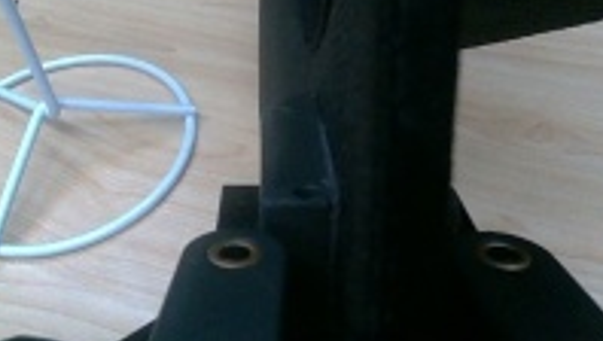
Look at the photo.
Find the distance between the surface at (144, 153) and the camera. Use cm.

32.2 cm

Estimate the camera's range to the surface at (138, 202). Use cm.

30.1 cm

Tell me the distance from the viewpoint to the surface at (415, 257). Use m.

0.060 m

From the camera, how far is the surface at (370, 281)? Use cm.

6.2 cm

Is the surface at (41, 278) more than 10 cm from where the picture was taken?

yes

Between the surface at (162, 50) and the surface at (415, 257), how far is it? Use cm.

34.1 cm

